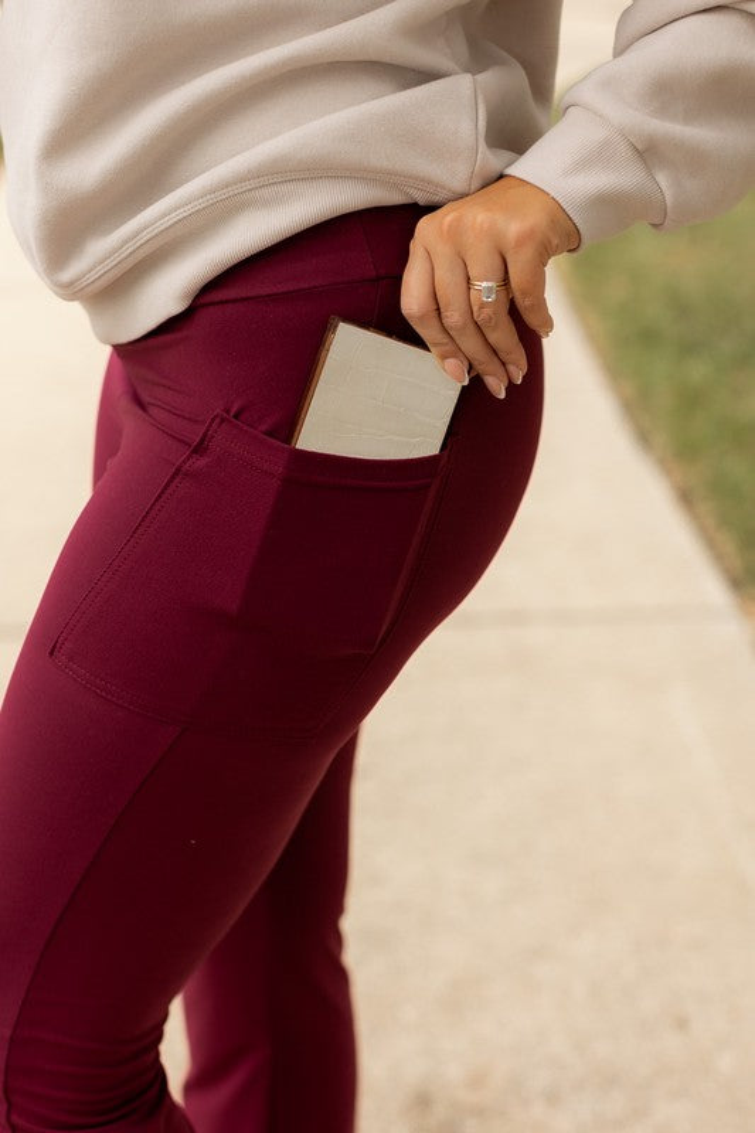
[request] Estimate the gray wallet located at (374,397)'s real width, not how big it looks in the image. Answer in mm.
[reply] 92 millimeters.
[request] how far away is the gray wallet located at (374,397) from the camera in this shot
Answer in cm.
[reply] 138.2 centimeters.
